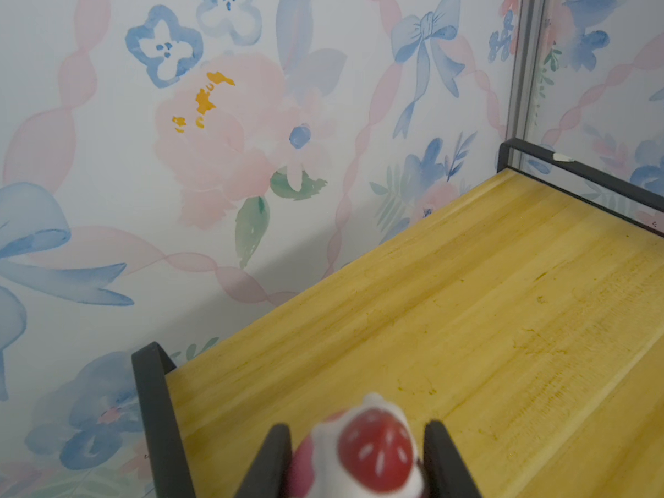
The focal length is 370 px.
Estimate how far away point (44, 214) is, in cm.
32.3
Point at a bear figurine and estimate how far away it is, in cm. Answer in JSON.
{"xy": [365, 470], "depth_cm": 6.5}
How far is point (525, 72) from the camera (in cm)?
69.4
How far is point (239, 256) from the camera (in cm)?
46.9
